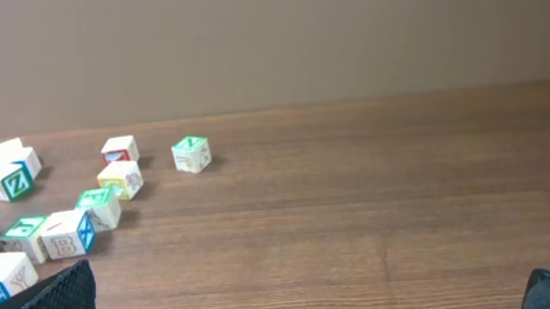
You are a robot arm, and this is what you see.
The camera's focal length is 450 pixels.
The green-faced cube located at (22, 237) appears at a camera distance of 14.6 in.
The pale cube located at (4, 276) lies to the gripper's left.
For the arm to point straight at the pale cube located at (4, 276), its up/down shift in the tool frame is 6.6 in down.
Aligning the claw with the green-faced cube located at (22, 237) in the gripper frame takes 9.5 in left and 6.5 in down.
